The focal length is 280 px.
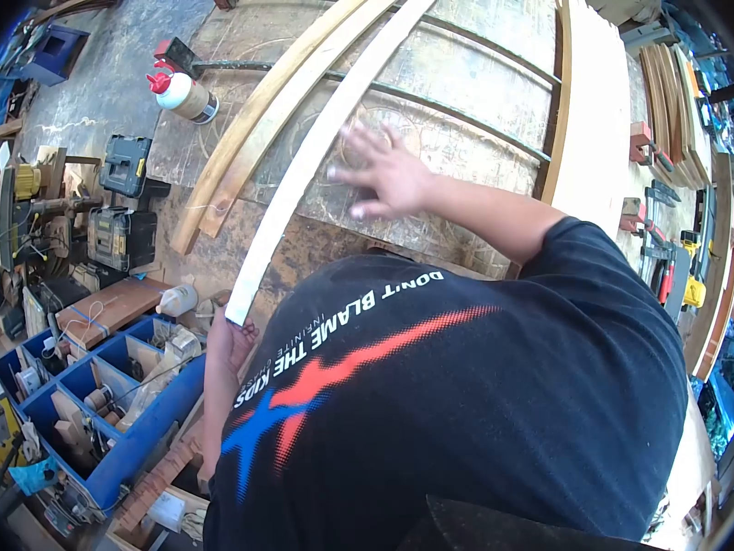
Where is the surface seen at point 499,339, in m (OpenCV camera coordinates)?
(0.090, 0.043, 0.173)

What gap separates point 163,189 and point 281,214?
1.396 meters

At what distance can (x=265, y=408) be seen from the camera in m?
0.218

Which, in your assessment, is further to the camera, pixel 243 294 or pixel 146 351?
pixel 146 351

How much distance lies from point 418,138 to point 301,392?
48.2 cm

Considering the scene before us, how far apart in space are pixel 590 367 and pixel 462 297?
0.120 m

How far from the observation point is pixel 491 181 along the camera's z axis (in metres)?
0.514

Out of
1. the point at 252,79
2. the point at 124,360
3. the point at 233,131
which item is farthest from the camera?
the point at 124,360

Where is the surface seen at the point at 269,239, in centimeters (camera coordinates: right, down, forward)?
(-16.5, -6.1, 45.7)

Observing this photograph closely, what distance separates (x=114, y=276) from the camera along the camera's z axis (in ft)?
3.911

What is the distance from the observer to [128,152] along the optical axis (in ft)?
3.208

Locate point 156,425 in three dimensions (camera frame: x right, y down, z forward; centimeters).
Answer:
(-73.3, 51.3, 67.3)

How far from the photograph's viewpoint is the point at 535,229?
12.23 inches

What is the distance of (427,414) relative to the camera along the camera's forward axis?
0.152 m

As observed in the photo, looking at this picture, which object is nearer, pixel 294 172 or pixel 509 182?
pixel 294 172

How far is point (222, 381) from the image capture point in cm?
44.1

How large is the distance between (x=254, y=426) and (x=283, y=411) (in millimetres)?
32

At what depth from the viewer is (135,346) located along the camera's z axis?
913mm

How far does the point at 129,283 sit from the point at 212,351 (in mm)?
1449

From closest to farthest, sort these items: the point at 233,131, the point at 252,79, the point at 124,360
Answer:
the point at 233,131 → the point at 252,79 → the point at 124,360

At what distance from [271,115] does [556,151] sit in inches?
21.69

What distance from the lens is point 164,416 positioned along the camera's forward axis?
74.1cm
